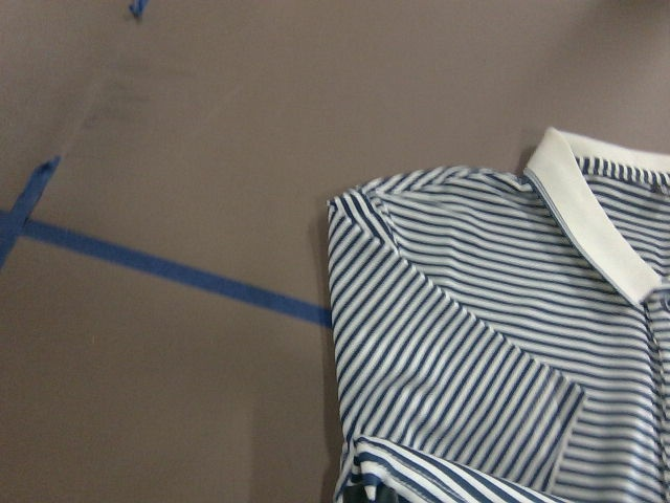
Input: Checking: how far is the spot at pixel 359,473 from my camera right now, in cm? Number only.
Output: 19.9
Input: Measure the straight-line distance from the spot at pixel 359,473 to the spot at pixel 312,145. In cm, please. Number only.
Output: 19.1
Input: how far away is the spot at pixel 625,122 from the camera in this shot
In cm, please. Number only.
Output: 36.2
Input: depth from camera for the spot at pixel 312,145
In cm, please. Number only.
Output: 30.4
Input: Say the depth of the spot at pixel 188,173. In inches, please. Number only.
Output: 11.1
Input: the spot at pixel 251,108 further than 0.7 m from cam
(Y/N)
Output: N.
